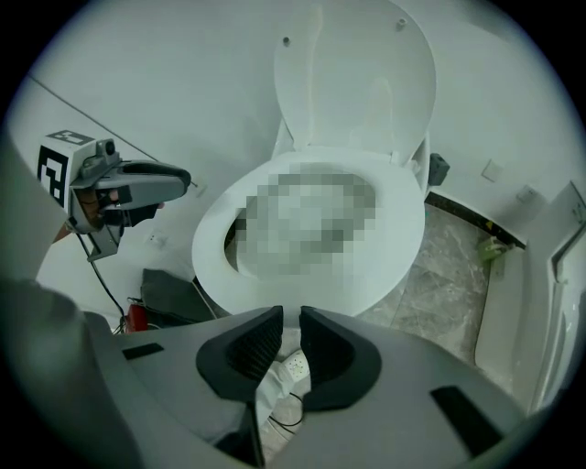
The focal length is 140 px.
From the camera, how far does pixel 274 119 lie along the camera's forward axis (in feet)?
2.33

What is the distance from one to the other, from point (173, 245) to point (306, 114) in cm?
79.8

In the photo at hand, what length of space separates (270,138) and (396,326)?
1269 mm

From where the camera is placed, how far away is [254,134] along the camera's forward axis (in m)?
0.74

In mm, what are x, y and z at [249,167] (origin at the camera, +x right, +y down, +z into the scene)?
(-275, -448, 815)

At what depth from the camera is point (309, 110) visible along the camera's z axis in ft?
0.93

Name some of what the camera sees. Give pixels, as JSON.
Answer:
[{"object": "seat", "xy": [404, 238]}]

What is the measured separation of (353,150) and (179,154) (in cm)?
72.0

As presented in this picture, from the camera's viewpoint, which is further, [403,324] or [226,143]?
[226,143]

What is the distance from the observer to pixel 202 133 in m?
0.52

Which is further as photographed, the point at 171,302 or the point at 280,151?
the point at 171,302

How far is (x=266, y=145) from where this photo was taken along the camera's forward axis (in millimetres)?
846

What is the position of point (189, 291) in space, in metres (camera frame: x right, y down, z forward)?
(-0.544, 0.293, 0.610)

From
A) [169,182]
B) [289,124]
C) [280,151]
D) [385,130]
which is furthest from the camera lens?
[280,151]

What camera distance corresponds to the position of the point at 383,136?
0.776 ft

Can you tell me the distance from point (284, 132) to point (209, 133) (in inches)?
19.17

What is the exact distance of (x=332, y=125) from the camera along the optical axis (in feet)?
0.94

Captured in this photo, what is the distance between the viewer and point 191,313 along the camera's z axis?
0.49 meters
